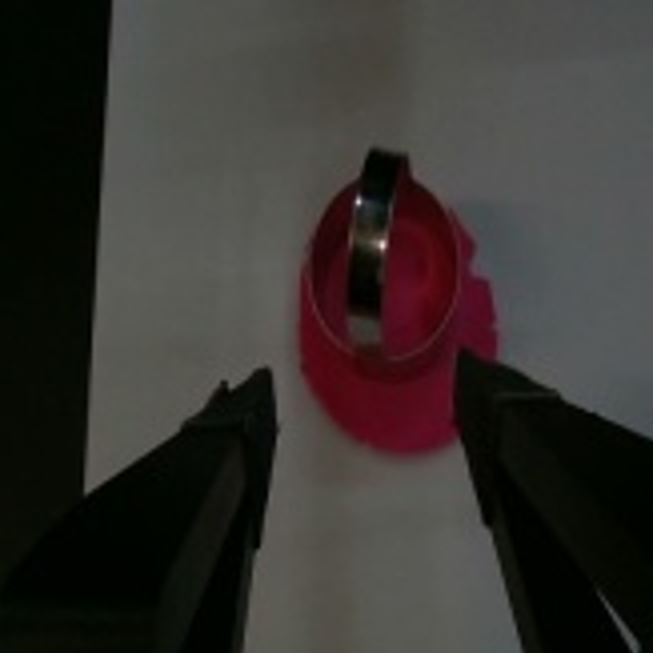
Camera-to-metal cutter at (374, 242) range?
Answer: 0.218 metres.
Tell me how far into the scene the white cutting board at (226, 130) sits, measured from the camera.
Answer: 0.315 metres.
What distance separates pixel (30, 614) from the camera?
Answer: 0.072 metres.
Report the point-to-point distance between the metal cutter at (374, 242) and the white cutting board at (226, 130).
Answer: 0.129 metres.
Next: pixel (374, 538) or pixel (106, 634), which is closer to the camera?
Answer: Pixel (106, 634).
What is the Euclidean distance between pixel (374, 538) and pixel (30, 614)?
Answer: 0.209 metres.
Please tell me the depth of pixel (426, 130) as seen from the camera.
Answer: 0.299 metres.
